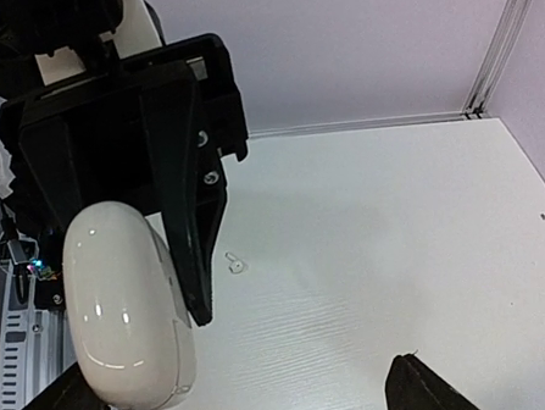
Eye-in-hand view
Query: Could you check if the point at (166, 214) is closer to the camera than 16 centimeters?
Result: Yes.
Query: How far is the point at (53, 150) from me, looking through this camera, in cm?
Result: ~12.5 centimeters.
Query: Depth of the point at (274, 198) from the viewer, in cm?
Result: ~58.9 centimeters.
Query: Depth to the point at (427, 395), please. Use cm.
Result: ~7.7 centimeters.
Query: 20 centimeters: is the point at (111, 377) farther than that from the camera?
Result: No.
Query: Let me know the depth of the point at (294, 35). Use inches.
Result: ~23.6 inches.
